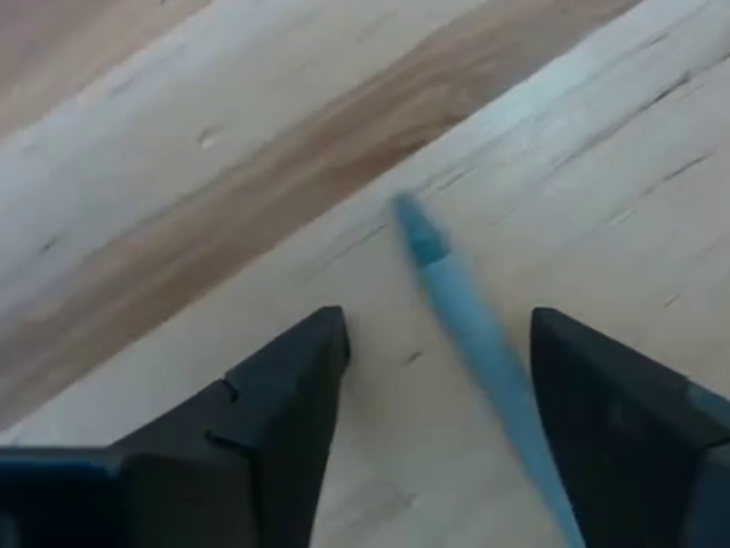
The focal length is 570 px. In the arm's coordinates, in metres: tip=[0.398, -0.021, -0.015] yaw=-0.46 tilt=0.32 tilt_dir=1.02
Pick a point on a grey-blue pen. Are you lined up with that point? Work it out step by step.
Grey-blue pen: at (462, 325)
Spot straight below the gripper: (445, 337)
Offset right in the image ~ 0.002 m
Offset up in the image ~ 0.002 m
Image right, in the arm's axes = (cos(yaw), sin(yaw)) = (cos(-0.46), sin(-0.46)) = (0.896, -0.444)
Image up, in the arm's axes = (-sin(yaw), cos(yaw)) = (0.444, 0.896)
Move = offset right * image right + offset up * image up = 0.002 * (0.896, -0.444) + 0.002 * (0.444, 0.896) = (0.003, 0.001) m
New position = tip + move = (0.398, -0.021) + (0.003, 0.001) = (0.401, -0.020) m
Length of the move = sqrt(0.003**2 + 0.001**2) = 0.003 m
Lined up (within 0.02 m)? 0.003 < 0.02, so yes
